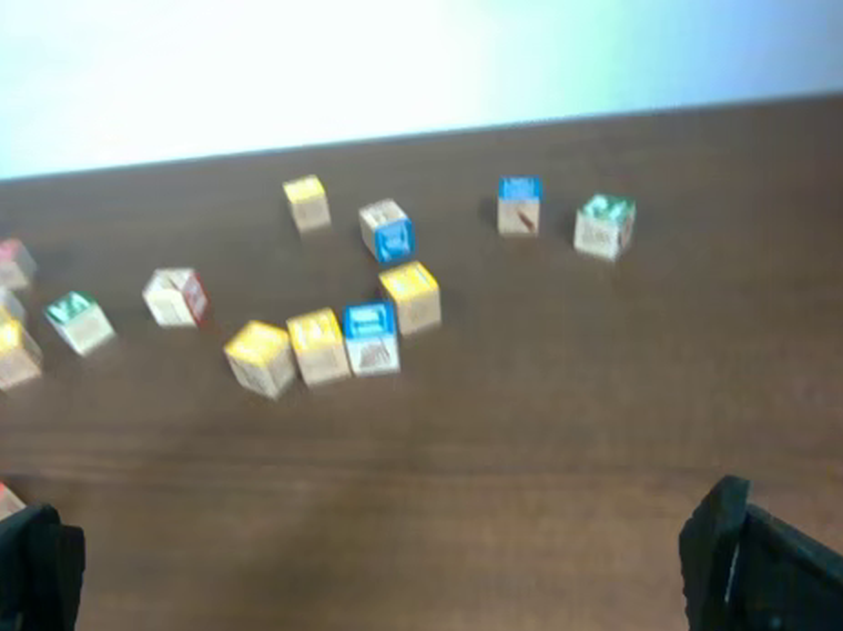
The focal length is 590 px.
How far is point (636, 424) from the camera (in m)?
0.319
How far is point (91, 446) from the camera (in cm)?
37.1
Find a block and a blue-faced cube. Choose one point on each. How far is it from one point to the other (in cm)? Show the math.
Block: at (257, 351), depth ≈ 36.6 cm
Blue-faced cube: at (370, 319), depth ≈ 37.0 cm
Difference in the image plane ≈ 7.3 cm
Depth difference = 37.0 − 36.6 = 0.4 cm
Total distance = √(difference in the image plane² + depth difference²) = √(7.3² + 0.4²) = 7.3 cm
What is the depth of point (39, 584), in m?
0.083
